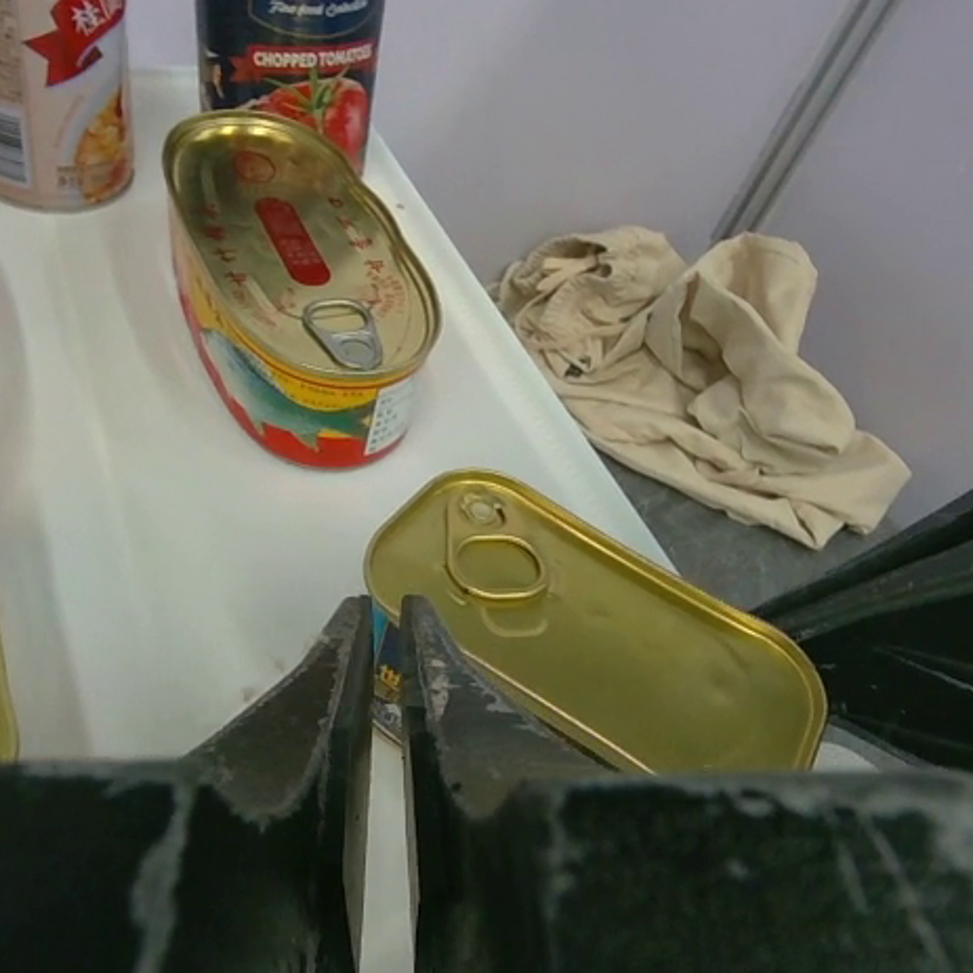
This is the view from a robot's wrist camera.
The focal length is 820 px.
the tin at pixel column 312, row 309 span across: 7.9 cm
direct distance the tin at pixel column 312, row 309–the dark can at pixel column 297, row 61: 11.8 cm
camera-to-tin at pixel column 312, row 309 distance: 25.0 cm
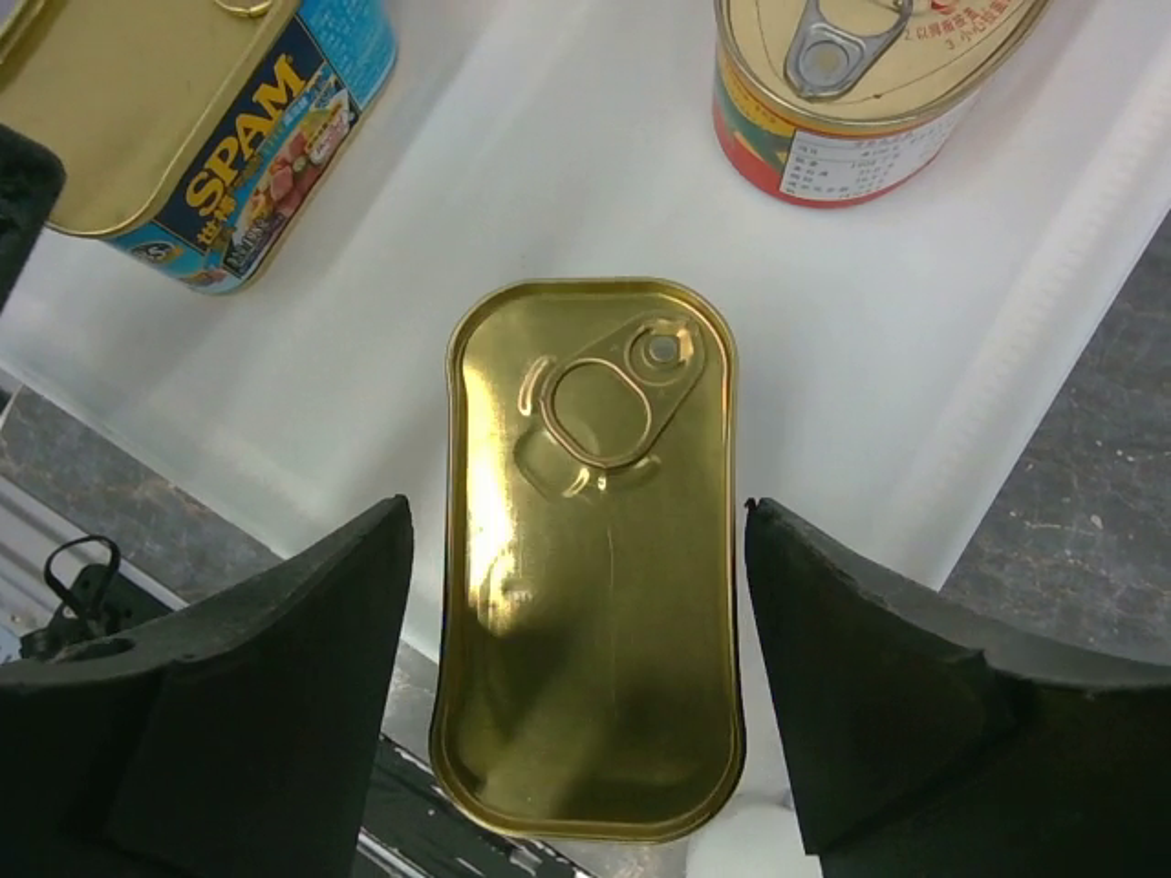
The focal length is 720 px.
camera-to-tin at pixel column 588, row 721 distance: 12.6 cm
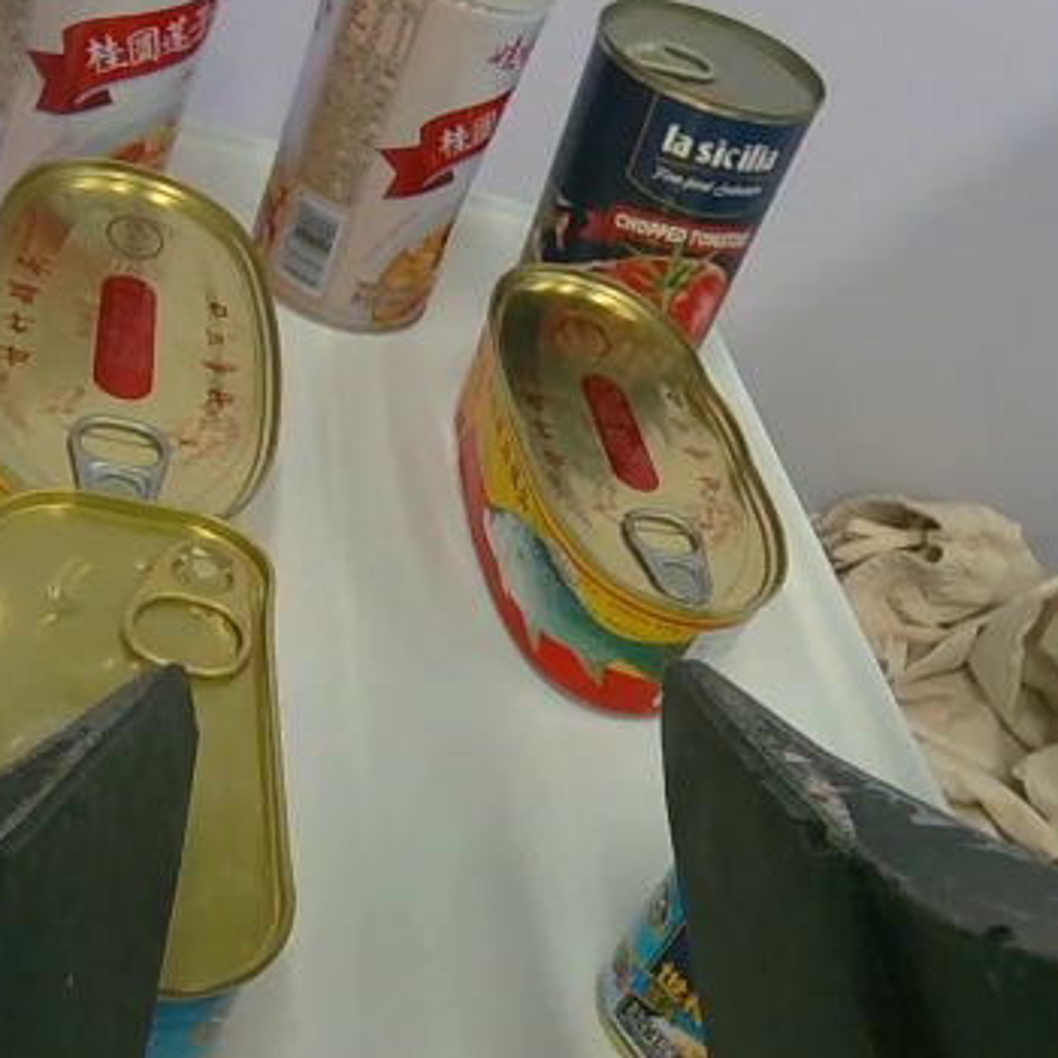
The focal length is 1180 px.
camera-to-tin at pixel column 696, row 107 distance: 34.4 cm
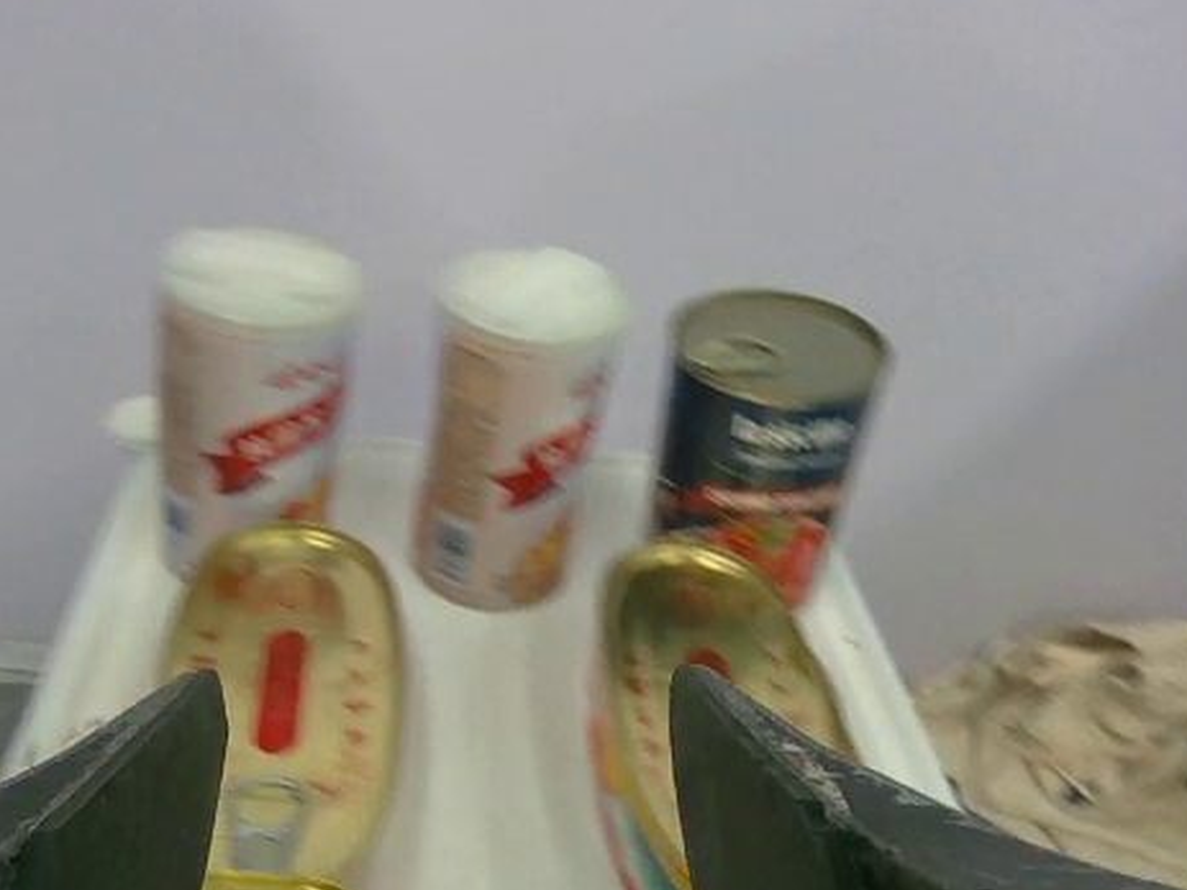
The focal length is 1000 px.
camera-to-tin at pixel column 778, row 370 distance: 33.8 cm
